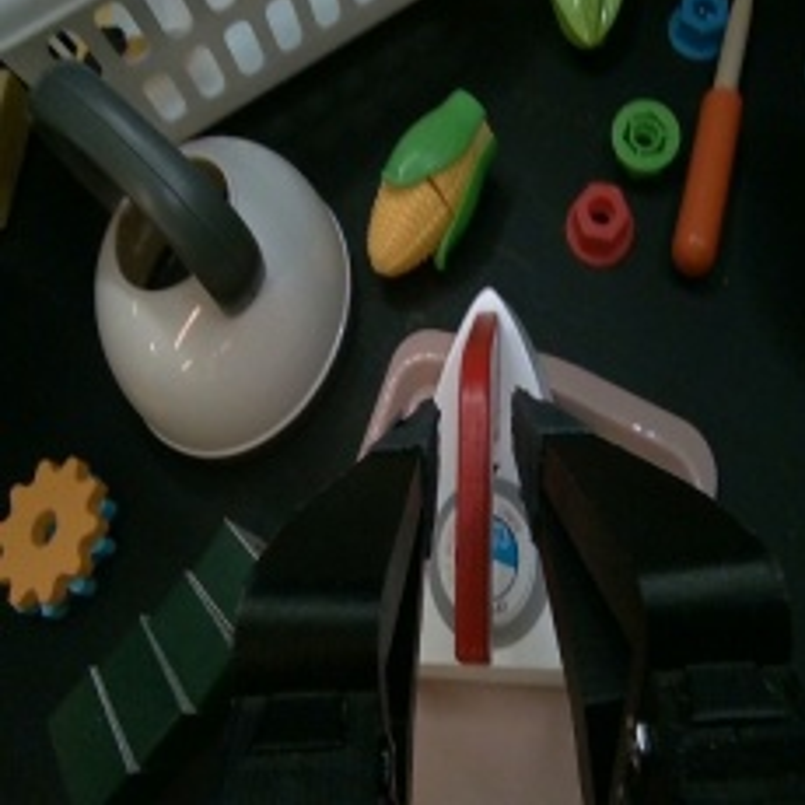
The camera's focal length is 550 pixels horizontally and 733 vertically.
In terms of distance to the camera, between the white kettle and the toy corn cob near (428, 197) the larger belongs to the toy corn cob.
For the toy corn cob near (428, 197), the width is 4.2 cm.
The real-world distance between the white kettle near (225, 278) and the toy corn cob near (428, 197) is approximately 9.7 cm.
